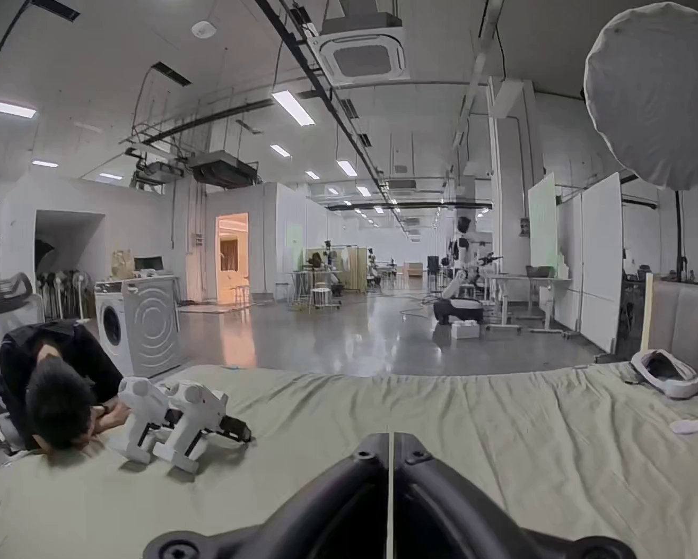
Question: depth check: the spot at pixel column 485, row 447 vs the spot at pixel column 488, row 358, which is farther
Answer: spot at pixel column 488, row 358

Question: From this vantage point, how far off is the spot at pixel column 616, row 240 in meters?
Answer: 2.00

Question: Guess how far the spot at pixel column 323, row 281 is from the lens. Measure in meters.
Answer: 6.72

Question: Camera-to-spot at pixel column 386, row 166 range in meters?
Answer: 7.78

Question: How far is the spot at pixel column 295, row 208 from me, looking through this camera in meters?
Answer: 7.59

